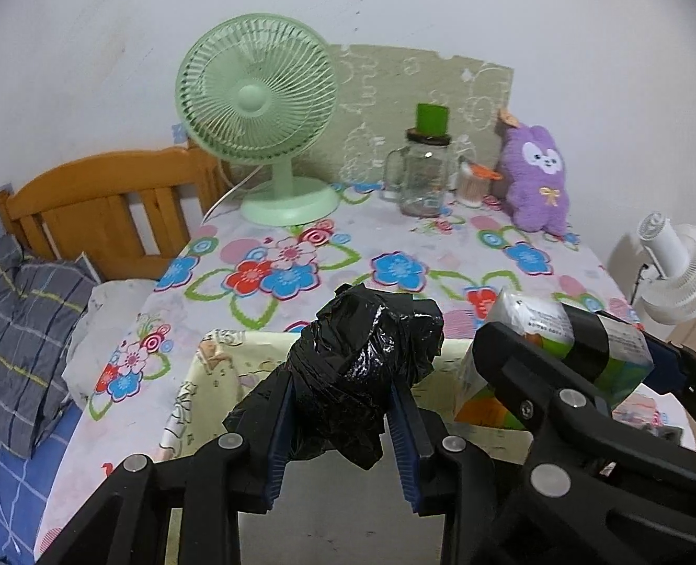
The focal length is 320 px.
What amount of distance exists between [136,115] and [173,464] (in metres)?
0.745

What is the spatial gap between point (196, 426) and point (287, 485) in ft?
0.287

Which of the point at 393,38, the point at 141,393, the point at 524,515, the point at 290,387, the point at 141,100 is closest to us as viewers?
the point at 524,515

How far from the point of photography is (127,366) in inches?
10.91

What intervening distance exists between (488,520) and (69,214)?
1030 mm

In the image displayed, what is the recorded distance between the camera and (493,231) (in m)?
0.502

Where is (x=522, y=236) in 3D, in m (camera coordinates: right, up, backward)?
(0.302, 0.083, -0.497)

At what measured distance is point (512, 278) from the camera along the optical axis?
40.3 centimetres

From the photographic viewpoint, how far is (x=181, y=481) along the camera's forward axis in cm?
6.0

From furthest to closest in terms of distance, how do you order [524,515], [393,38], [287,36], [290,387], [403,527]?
[393,38] > [287,36] > [403,527] > [290,387] > [524,515]

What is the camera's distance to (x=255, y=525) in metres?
0.169

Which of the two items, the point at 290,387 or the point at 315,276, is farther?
the point at 315,276

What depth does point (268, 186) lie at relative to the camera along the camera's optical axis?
56.1 cm

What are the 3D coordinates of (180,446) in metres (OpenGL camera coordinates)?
(-0.090, -0.087, -0.139)

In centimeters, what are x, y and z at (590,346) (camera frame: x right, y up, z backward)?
(8.0, -2.0, -8.2)

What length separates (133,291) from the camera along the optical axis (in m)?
0.488

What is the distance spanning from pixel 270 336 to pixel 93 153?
0.772m

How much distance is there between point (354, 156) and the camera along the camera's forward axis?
23.85 inches

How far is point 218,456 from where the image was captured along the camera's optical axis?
65 millimetres

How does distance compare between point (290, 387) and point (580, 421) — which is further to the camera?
point (290, 387)

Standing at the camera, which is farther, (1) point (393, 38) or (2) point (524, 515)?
(1) point (393, 38)

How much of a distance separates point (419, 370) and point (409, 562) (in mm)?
160

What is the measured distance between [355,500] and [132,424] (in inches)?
8.30
